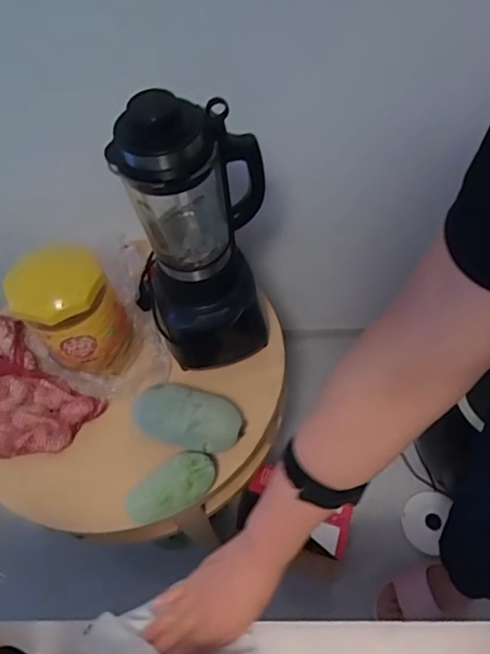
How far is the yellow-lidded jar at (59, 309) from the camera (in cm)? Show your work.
Opposite edges: (43, 246), (114, 374)
True size ≈ 23.9 cm
Size in pixels = √((114 - 43)² + (374 - 246)²) = 146 px
Focal length ≈ 540 px
Depth = focal length × true size / size in pixels = 540 × 23.9 / 146 = 88.4 cm
